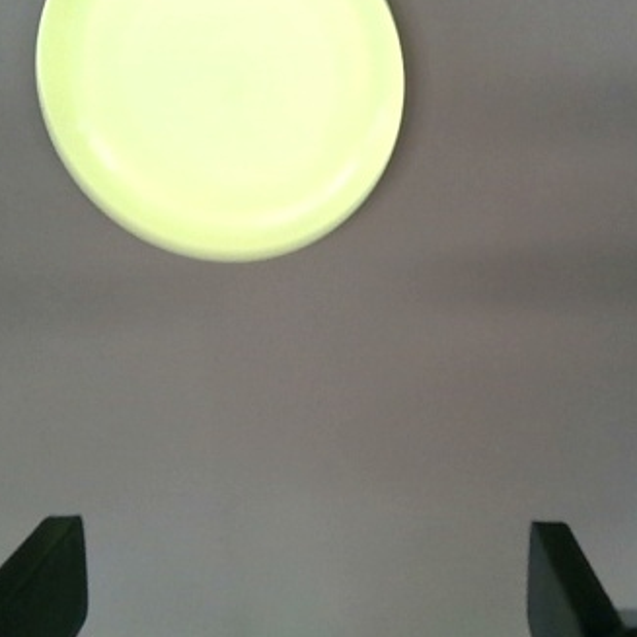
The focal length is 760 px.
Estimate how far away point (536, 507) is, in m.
0.511
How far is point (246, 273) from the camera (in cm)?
44.1
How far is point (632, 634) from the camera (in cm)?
10.9
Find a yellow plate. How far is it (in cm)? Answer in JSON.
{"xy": [219, 63], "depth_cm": 38.8}
